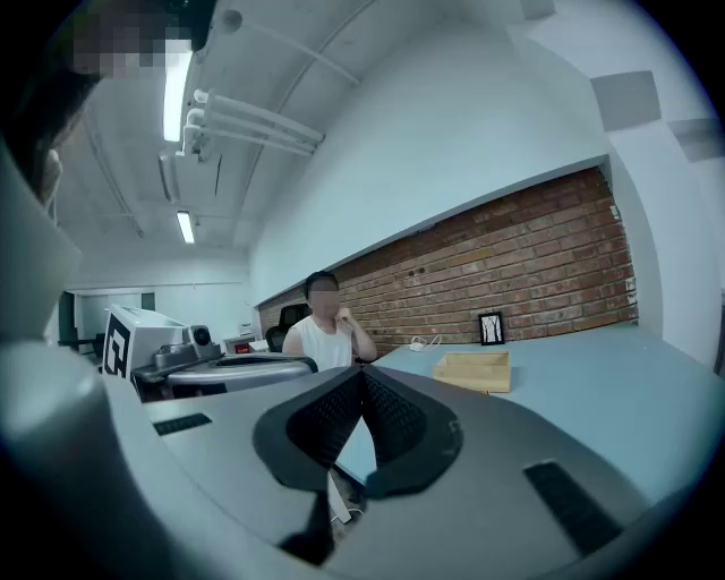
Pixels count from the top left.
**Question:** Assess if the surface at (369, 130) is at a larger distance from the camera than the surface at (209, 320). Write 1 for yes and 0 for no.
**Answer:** 0

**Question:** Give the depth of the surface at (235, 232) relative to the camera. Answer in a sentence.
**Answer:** The surface at (235, 232) has a depth from the camera of 3.46 metres.

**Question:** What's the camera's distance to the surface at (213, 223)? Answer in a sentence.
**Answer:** The picture puts the surface at (213, 223) at a depth of 2.89 metres.

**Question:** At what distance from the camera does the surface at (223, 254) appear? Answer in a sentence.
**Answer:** The distance from the camera to the surface at (223, 254) comes out to 3.80 metres.

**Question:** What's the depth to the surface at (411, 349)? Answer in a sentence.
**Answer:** The surface at (411, 349) has a depth from the camera of 0.91 metres.

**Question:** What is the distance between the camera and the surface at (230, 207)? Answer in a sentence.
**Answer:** The depth at the surface at (230, 207) is 2.62 metres.

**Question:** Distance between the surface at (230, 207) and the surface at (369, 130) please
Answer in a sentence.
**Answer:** Going straight from the surface at (230, 207) to the surface at (369, 130) covers 3.05 metres.

